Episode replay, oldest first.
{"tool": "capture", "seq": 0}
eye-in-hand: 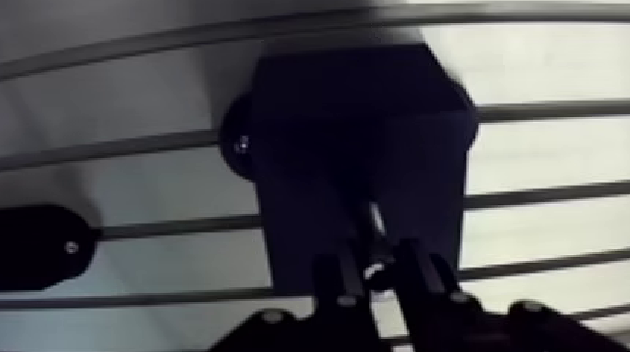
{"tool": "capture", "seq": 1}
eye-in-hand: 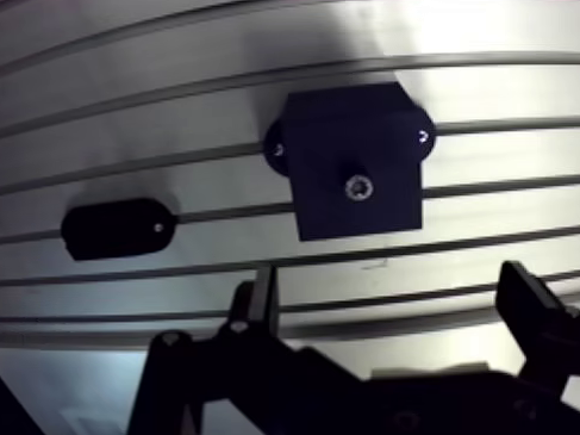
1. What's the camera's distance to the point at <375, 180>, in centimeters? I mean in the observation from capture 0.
19.4
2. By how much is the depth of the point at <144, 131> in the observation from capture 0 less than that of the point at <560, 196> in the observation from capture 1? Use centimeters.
6.7
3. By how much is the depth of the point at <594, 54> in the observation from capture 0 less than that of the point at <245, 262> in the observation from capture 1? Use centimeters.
13.5
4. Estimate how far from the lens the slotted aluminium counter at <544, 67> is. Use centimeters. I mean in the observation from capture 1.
27.4
